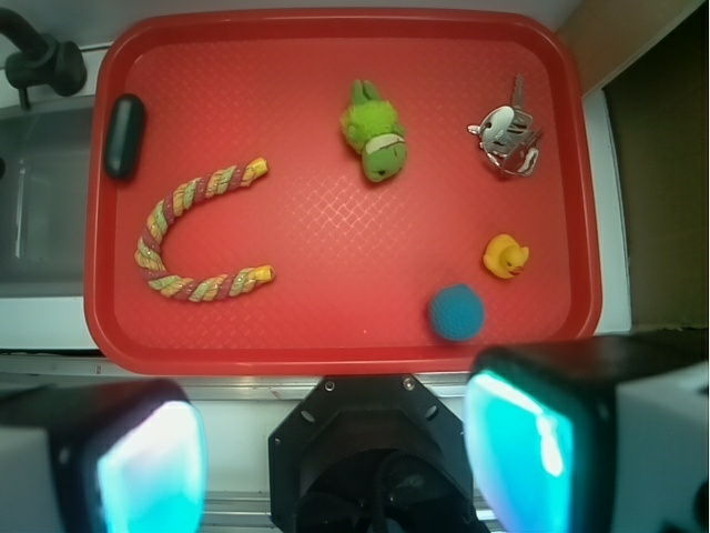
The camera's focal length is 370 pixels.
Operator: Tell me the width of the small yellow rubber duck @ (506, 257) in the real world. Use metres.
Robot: Around 0.032 m.
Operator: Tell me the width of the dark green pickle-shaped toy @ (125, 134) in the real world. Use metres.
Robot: Around 0.027 m.
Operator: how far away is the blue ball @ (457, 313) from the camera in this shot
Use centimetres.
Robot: Around 27.0 cm.
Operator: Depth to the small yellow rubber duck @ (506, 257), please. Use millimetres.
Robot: Around 280 mm.
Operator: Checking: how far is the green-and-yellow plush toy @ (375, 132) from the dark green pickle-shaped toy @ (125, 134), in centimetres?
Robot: Around 19.8 cm.
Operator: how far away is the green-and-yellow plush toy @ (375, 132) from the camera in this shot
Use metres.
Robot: Around 0.273 m.
